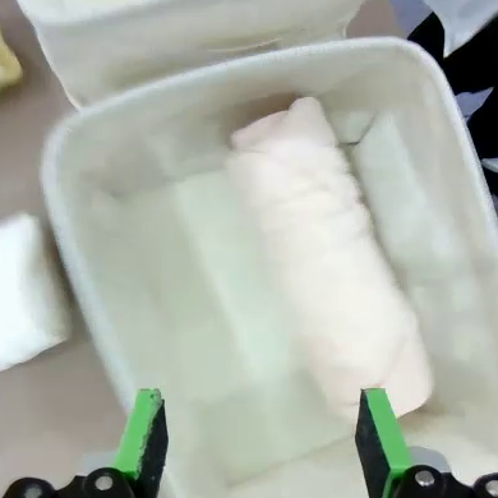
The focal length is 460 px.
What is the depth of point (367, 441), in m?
0.135
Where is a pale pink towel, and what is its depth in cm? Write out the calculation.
Position in the image: (354, 317)
Endpoints: (280, 286), (378, 245)
Size in the image = sqrt((378 - 280)^2 + (286 - 245)^2) = 106 px
Physical size ≈ 6.5 cm
Distance = focal length * physical size / size in the image = 460 * 6.5 / 106 = 28.2 cm
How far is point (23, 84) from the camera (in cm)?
28.9
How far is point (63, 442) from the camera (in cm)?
32.0
